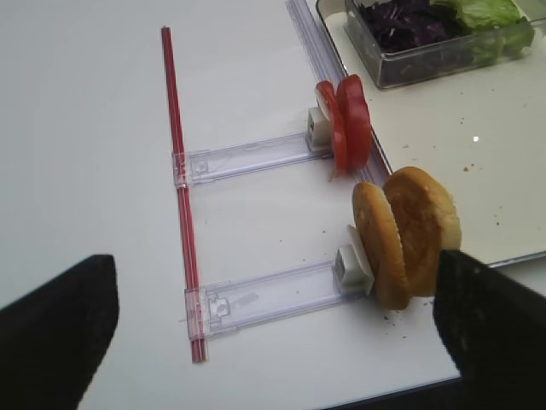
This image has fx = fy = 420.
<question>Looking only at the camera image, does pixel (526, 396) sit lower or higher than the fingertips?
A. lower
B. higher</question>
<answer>A</answer>
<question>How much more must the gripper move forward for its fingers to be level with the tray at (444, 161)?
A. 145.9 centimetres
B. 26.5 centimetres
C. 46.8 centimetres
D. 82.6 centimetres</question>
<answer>B</answer>
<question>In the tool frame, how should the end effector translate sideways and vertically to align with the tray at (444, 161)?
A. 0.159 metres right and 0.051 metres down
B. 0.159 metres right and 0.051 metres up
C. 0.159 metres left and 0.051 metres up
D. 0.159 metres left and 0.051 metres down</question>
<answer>A</answer>
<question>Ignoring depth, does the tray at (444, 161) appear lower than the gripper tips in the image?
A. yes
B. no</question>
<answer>B</answer>
